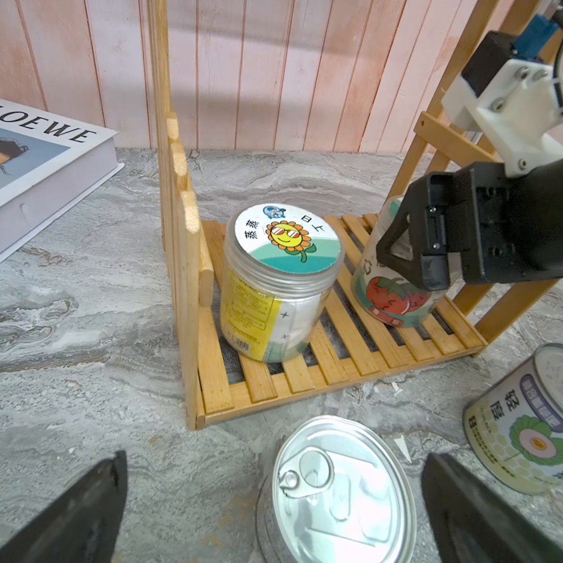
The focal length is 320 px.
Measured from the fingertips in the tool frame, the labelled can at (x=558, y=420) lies 177 millimeters right, 69 millimeters down and 78 millimeters forward.
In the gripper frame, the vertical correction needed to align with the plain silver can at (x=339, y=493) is 71 millimeters down.
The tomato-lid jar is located 215 millimeters from the end effector's fingertips.
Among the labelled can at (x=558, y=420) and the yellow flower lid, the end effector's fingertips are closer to the yellow flower lid.
